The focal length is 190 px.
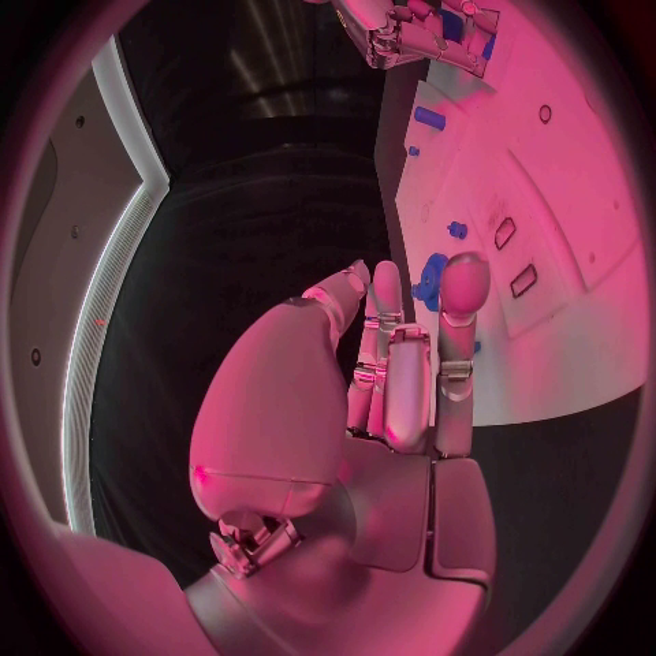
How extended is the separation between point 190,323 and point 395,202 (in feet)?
2.618

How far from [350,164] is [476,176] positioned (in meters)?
1.019

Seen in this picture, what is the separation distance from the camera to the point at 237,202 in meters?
0.832

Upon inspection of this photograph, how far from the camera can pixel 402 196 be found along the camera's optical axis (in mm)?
340

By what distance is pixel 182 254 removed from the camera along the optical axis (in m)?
0.753

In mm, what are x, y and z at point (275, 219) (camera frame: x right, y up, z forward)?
(-253, 395, 773)

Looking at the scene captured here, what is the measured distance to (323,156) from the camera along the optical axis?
3.147 ft

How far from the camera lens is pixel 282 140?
1048 millimetres

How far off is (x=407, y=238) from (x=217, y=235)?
854 millimetres

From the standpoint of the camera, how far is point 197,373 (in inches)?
22.57

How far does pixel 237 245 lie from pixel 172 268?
1.309ft

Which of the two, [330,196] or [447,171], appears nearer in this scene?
[447,171]

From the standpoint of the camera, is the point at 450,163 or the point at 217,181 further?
the point at 217,181

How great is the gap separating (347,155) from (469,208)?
3.643 ft

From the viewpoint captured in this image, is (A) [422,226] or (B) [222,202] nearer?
(A) [422,226]

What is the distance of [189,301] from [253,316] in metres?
0.345

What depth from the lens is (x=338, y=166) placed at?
919mm

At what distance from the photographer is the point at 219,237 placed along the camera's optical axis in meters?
0.761

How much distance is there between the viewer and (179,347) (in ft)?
1.990

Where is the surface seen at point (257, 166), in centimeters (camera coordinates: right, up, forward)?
(-45.5, 80.4, 93.9)

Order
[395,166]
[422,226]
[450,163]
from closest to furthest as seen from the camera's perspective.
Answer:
1. [450,163]
2. [422,226]
3. [395,166]

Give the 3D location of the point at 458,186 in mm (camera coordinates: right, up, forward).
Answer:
(147, 130, 160)

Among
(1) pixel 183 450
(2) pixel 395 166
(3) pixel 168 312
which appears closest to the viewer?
(2) pixel 395 166
